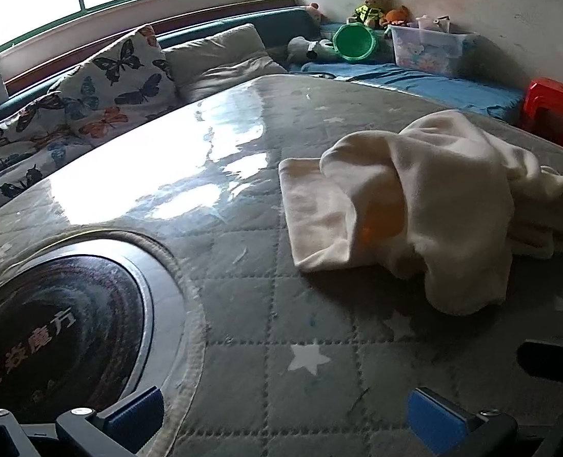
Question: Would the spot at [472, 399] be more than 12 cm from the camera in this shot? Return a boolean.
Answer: True

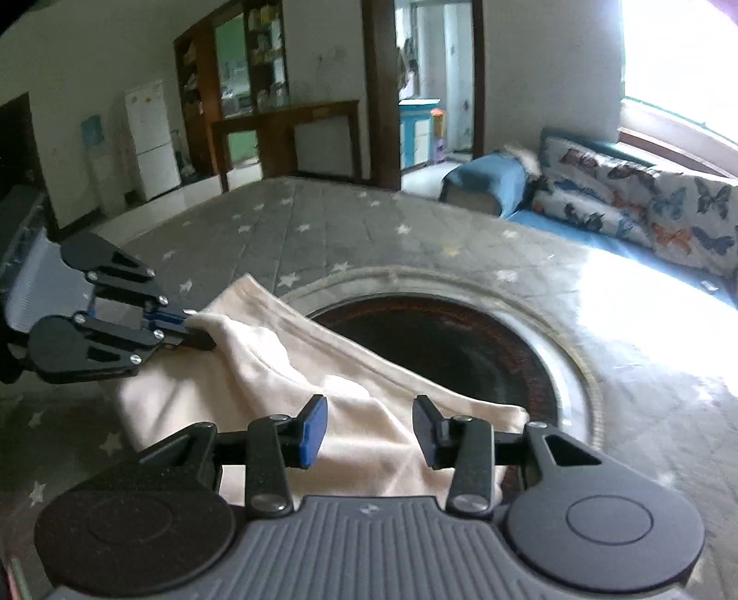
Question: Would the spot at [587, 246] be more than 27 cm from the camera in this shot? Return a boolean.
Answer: True

